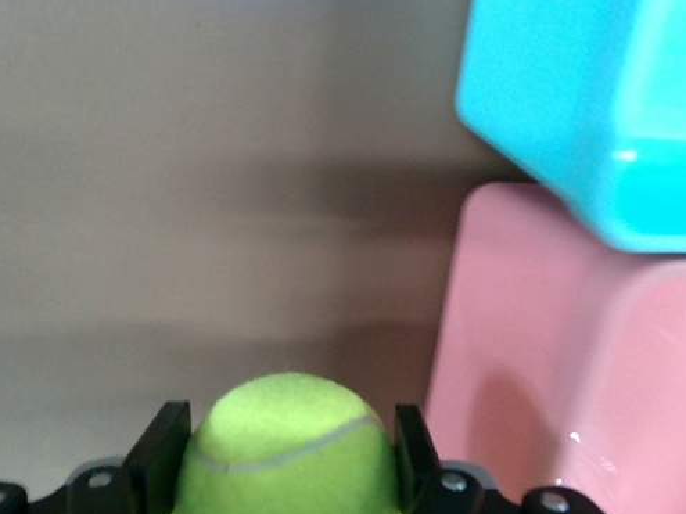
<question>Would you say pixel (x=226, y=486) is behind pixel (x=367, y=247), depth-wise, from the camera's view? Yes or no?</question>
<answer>no</answer>
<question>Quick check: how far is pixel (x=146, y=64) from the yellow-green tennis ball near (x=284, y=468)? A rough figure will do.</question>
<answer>around 13 centimeters</answer>
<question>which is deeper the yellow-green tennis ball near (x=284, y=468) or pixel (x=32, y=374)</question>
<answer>pixel (x=32, y=374)</answer>
